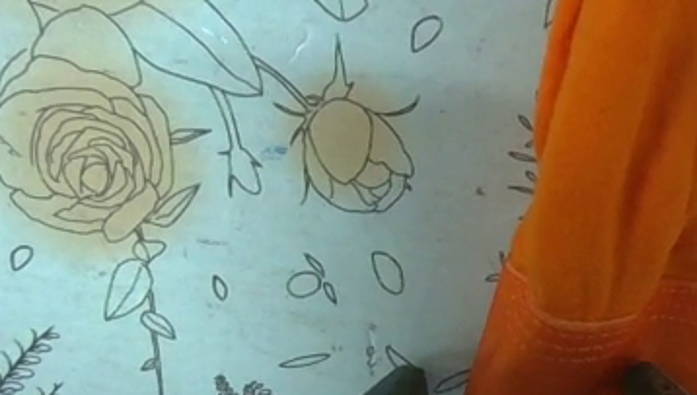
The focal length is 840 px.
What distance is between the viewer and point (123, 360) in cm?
14.9

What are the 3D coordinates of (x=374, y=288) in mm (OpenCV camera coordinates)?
(5, 15, 144)

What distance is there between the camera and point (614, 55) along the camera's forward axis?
0.11 meters

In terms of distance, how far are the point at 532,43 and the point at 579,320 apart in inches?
1.69

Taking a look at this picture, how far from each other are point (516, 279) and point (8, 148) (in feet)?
0.25

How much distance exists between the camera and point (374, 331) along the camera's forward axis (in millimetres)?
146

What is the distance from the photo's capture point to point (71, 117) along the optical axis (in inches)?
5.35

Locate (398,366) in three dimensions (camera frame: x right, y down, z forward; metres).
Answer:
(0.008, 0.028, 0.139)

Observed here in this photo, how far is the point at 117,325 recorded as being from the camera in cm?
14.7

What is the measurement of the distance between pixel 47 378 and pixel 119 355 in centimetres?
1.3

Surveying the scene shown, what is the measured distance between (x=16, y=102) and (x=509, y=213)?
0.07m

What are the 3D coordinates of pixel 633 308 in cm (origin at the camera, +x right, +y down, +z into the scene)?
(4.4, 1.7, 12.4)

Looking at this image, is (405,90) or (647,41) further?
(405,90)

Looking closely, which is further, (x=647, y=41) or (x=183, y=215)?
(x=183, y=215)

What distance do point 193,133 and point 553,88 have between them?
0.06m

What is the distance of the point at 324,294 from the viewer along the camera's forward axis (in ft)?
0.47

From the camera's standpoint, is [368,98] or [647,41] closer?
[647,41]

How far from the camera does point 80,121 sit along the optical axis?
136 millimetres

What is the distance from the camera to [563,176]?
11.4cm

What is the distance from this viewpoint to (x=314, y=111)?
0.440ft

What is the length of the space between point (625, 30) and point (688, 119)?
19 mm
